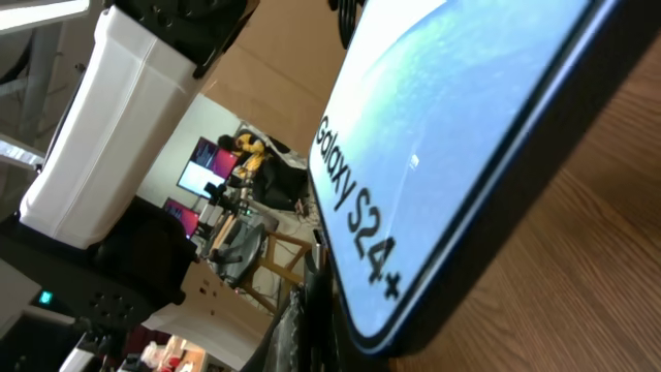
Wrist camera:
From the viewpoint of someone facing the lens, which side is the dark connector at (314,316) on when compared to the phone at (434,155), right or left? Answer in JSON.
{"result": "right"}
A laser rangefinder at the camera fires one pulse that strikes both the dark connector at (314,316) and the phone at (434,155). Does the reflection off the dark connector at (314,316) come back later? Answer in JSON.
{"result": "yes"}
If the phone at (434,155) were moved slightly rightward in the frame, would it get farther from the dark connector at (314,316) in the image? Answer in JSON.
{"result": "yes"}
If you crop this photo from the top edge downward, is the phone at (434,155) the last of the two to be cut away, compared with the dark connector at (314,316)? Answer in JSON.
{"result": "no"}
